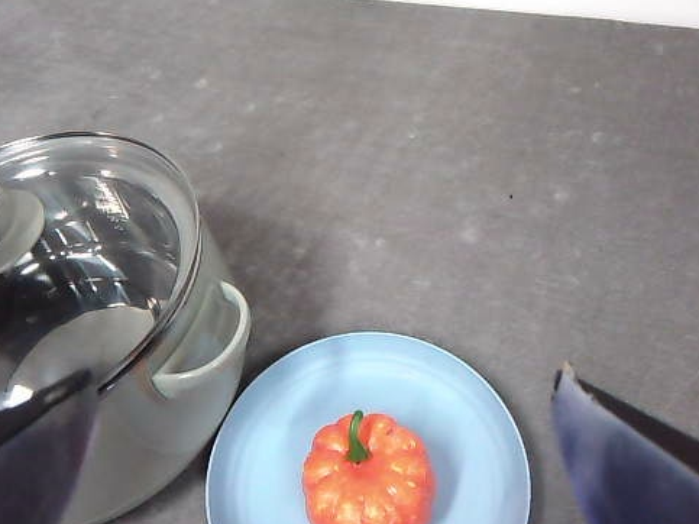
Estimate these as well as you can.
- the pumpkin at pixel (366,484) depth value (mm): 366
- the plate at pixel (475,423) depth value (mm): 435
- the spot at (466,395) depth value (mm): 443
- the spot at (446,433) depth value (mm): 437
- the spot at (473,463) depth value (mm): 422
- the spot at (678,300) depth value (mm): 485
